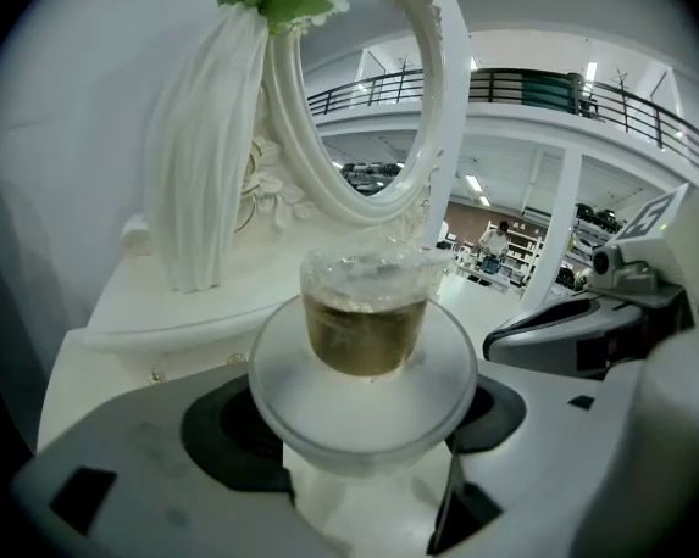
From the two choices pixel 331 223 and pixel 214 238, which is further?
pixel 331 223

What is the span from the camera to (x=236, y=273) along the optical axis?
0.157 meters

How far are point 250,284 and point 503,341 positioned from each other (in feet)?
0.625

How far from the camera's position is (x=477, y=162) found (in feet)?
9.641

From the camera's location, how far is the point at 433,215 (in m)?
0.638

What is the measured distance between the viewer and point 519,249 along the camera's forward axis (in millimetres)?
3853

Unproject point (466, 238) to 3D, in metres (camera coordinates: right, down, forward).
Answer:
(3.351, -1.141, 4.626)

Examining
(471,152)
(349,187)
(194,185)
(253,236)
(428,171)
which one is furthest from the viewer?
(471,152)

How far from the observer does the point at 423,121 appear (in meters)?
0.423

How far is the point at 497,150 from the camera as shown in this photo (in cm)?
213.5

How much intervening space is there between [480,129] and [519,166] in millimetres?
1386

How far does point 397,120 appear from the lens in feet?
8.122

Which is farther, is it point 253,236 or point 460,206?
point 460,206

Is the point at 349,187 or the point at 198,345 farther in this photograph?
the point at 349,187

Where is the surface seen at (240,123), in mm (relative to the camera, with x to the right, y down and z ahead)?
(-70, -97, 85)

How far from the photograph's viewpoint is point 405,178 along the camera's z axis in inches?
17.35

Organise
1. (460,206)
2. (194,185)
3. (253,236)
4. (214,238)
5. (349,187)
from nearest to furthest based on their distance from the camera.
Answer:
(194,185)
(214,238)
(253,236)
(349,187)
(460,206)

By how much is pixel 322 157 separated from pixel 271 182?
0.259 feet

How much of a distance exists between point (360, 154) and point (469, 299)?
419.8cm

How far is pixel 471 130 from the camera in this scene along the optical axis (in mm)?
1904

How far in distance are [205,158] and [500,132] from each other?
10.760ft

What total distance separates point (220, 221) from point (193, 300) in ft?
0.188

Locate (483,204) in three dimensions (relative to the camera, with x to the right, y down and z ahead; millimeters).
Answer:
(3696, -2034, 4117)
